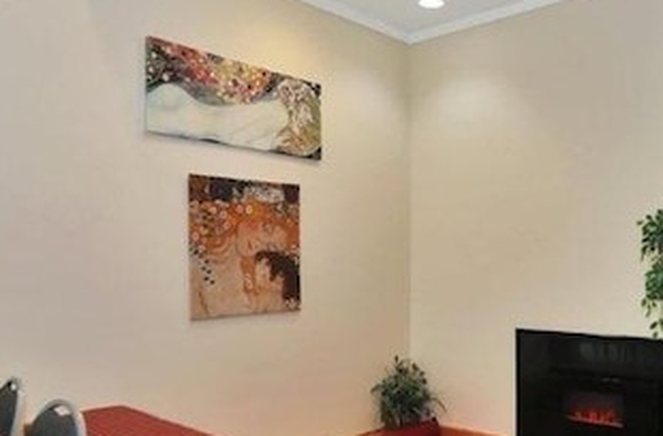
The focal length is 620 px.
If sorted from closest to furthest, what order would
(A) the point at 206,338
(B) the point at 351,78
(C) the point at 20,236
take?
(C) the point at 20,236 < (A) the point at 206,338 < (B) the point at 351,78

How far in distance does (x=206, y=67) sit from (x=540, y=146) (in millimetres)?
2037

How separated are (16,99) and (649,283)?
3.10 meters

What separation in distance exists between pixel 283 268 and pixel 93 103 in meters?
1.36

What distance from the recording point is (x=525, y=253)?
3837 millimetres

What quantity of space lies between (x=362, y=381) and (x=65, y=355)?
196cm

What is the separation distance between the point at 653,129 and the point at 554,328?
128cm

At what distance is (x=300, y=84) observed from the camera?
3.95 metres

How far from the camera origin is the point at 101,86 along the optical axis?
319 cm

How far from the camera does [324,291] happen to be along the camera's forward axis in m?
4.01

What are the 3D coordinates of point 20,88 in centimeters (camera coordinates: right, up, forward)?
(-137, 56, 295)

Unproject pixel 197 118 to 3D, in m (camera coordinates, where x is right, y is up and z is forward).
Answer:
(-0.71, 0.53, 3.48)

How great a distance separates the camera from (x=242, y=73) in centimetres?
369

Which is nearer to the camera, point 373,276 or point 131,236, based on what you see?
point 131,236

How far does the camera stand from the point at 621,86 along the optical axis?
3453mm

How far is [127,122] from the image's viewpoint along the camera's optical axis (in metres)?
3.26

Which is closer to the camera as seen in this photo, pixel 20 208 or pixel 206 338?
pixel 20 208

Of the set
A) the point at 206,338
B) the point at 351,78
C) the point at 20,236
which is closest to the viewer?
the point at 20,236

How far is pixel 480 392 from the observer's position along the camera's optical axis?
4.01 metres

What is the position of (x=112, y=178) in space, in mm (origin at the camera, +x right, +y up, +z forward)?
(-1066, 183, 3181)

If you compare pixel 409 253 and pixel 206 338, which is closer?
pixel 206 338

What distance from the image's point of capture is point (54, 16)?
121 inches

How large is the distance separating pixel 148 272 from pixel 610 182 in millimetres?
2603
